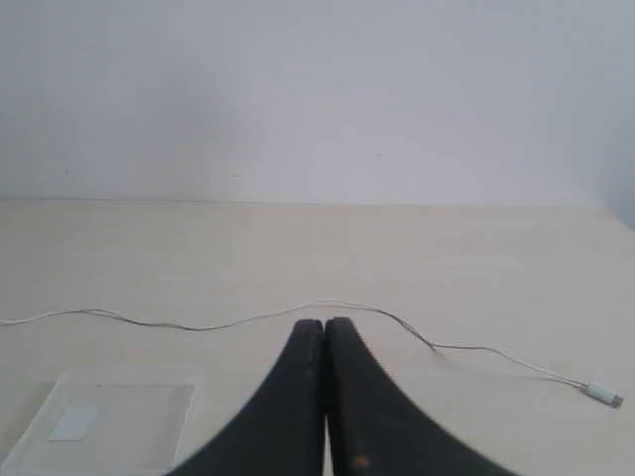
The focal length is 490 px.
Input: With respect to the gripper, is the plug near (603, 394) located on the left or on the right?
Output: Right.
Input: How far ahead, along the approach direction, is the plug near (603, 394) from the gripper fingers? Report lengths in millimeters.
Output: 218 millimeters.
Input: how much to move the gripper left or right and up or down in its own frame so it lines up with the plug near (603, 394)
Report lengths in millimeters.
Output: 231 millimeters to the right, then 196 millimeters down.
